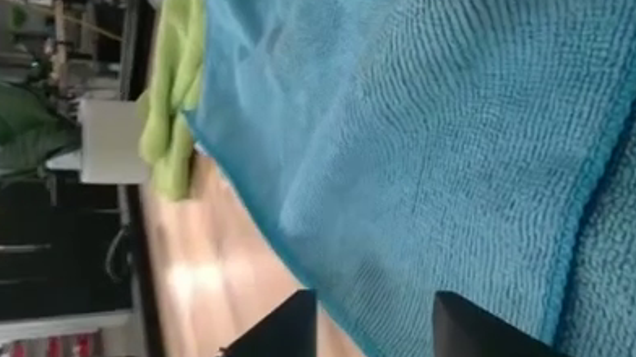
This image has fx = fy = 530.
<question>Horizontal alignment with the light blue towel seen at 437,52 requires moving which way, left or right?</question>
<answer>Right</answer>
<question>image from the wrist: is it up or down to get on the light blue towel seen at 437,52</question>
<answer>Up</answer>
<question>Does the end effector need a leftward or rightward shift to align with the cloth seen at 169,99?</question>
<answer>Left</answer>
